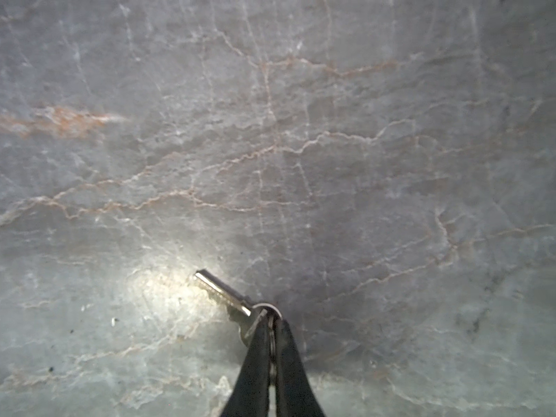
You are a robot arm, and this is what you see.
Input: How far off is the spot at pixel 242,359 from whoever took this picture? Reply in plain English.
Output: It's roughly 0.104 m from the lens.
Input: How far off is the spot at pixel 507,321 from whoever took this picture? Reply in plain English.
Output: It's roughly 0.098 m from the lens.
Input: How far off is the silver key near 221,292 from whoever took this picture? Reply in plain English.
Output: It's roughly 0.099 m from the lens.
